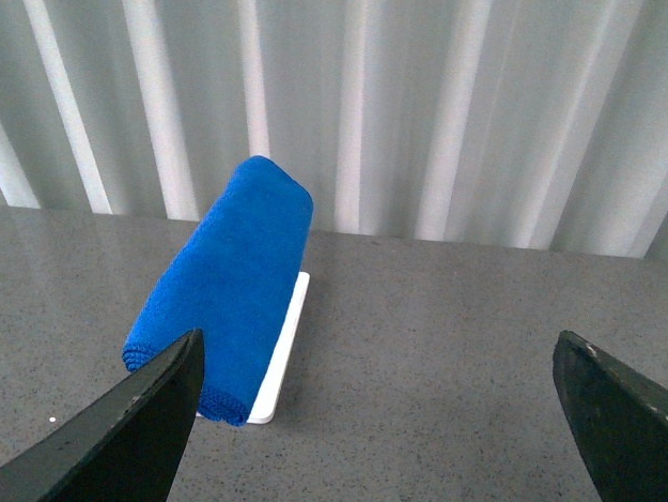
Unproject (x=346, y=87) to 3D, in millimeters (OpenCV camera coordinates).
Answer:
(19, -236, 619)

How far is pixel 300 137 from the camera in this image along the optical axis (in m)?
0.68

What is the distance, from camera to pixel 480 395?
44.8 centimetres

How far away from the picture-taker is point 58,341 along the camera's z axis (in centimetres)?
49.1

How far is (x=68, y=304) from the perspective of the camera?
0.55 m

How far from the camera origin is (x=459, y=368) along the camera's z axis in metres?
0.48

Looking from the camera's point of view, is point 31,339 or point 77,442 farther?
point 31,339

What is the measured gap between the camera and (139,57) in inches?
24.18

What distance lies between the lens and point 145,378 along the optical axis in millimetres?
79

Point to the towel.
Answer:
[224, 285]

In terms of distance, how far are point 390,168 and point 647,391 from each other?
2.095 ft

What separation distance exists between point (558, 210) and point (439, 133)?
245mm

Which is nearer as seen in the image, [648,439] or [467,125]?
[648,439]

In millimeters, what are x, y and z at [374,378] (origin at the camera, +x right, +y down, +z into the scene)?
(44, 139, 462)

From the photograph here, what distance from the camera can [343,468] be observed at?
14.57 inches

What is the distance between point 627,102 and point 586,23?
0.468ft

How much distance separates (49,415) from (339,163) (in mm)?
499

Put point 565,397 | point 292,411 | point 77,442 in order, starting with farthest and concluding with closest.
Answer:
point 292,411 > point 565,397 > point 77,442
